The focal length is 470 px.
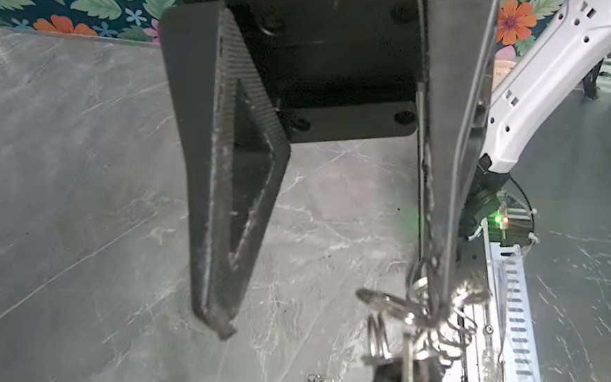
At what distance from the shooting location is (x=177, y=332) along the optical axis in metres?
0.55

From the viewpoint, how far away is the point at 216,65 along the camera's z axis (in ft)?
0.43

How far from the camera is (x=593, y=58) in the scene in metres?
0.38

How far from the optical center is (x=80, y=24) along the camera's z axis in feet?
2.81

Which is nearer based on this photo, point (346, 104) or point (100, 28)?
point (346, 104)

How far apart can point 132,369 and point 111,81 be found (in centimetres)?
39.2

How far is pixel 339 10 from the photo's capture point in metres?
0.14

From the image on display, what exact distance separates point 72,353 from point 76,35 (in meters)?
0.54

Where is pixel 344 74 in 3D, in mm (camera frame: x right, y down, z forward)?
(13, -37, 156)

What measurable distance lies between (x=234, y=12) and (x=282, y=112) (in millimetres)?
35

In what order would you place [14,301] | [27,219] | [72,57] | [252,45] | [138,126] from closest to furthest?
[252,45] → [14,301] → [27,219] → [138,126] → [72,57]

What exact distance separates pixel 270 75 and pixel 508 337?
1.539 feet

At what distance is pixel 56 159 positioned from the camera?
2.219ft

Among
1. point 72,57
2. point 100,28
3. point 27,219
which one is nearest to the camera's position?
point 27,219

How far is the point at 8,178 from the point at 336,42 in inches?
24.77

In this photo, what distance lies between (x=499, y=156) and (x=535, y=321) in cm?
19.7

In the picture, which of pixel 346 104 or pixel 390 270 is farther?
pixel 390 270

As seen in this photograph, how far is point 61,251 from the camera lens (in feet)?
2.00

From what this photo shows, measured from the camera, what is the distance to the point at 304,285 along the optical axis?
56.8cm

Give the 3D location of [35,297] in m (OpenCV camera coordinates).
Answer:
(-0.269, 0.096, 0.584)

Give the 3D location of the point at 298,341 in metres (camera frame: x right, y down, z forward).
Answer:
(-0.001, 0.145, 0.538)

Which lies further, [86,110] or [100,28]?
[100,28]

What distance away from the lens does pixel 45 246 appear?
61.4 cm
